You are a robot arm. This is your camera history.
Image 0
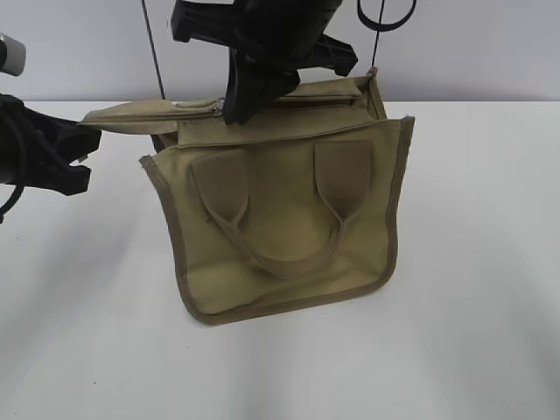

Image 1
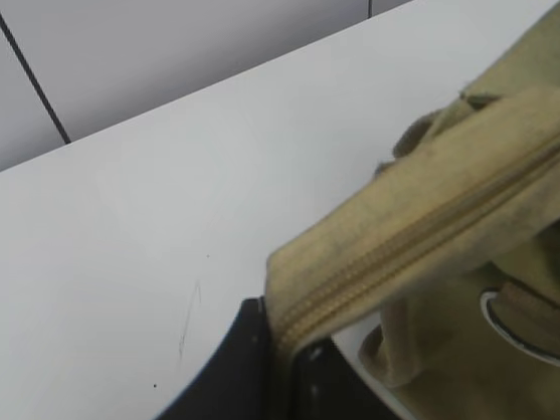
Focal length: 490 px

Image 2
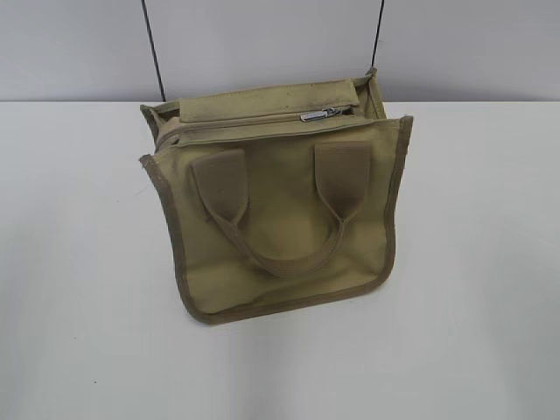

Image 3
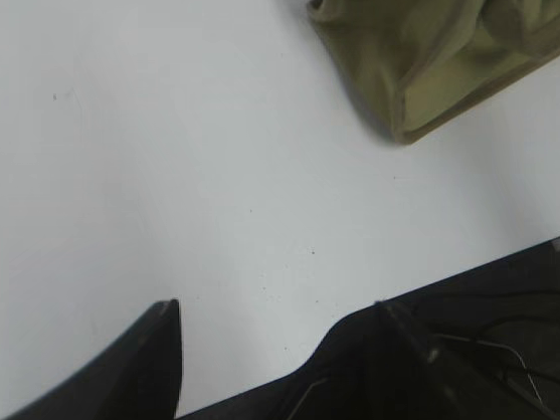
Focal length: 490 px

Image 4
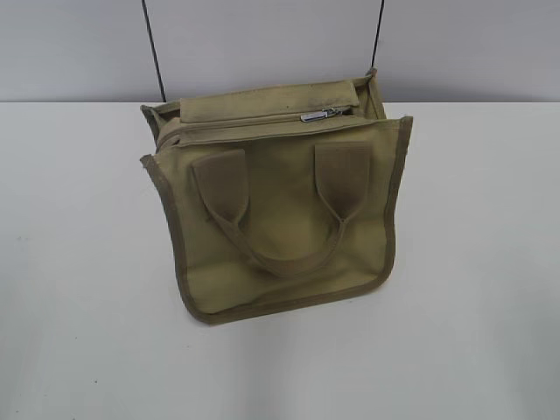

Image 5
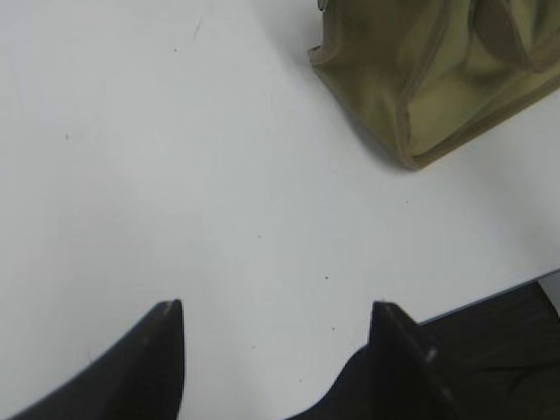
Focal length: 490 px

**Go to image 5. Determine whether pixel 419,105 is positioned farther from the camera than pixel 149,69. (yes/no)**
no

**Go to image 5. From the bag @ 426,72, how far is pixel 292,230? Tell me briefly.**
Approximately 5.8 inches.

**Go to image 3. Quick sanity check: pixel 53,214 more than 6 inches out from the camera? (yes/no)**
yes

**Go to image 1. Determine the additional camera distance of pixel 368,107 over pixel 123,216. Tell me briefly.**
About 2.3 inches further away.

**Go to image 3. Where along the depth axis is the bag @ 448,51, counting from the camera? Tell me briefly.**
About 12.7 inches.

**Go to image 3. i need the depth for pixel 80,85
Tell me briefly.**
It's roughly 15.8 inches from the lens.

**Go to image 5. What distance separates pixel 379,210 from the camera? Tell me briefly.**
Its depth is about 15.5 inches.

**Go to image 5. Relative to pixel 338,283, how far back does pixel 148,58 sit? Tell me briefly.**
Approximately 3.6 inches.

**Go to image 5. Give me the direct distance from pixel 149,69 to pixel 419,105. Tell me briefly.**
9.4 inches

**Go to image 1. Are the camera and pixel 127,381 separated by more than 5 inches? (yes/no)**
yes

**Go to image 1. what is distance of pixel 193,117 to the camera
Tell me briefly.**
Approximately 17.8 inches.

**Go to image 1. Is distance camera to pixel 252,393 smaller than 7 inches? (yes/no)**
yes

